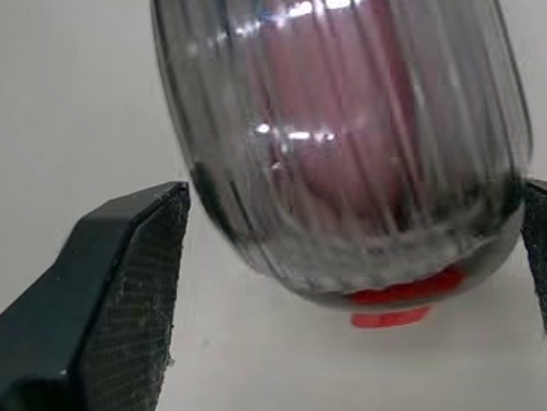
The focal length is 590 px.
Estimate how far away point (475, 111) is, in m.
0.09
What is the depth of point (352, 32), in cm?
8.4
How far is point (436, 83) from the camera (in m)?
0.08
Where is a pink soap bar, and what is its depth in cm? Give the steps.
Pixel: (339, 81)
Edges: (266, 90), (404, 61)
Size in pixels = √((404 - 266)² + (90 - 61)²) = 141 px
Actual size ≈ 2.0 cm
Distance = focal length · actual size / size in pixels = 590 · 2.0 / 141 = 8.4 cm
